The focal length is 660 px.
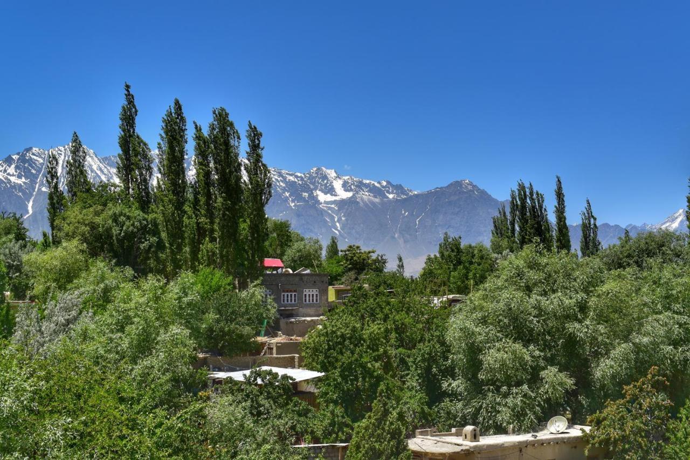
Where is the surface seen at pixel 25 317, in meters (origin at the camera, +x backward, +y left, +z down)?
(-27.81, 13.38, 3.65)

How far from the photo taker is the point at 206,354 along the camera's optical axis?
31.1 metres

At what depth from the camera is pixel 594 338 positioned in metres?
24.3

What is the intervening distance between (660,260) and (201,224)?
28201mm

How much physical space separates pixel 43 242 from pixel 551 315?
44.0 metres

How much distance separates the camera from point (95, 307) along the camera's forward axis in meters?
28.8

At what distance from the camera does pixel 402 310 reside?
3409 cm

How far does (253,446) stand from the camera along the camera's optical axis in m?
16.9

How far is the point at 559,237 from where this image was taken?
56.0 metres

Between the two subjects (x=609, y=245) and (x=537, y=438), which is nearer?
(x=537, y=438)

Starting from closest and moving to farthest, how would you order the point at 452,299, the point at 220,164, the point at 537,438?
the point at 537,438, the point at 220,164, the point at 452,299

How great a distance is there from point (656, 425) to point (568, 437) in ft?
9.79

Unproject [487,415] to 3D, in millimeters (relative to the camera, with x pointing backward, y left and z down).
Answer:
(-23141, -4962, 6454)

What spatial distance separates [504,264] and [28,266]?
2579cm

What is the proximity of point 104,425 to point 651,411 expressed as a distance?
1607 cm

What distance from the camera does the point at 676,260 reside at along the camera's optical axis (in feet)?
157

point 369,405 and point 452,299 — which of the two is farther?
point 452,299

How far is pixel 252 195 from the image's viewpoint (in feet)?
130

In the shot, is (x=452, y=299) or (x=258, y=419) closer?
(x=258, y=419)

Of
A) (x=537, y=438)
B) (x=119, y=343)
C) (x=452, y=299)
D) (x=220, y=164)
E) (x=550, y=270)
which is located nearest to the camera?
(x=537, y=438)

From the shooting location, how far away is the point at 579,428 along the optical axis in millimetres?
19875

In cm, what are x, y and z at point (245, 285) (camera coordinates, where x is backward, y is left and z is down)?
(-3966, 596, 328)

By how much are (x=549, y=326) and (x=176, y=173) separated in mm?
23347
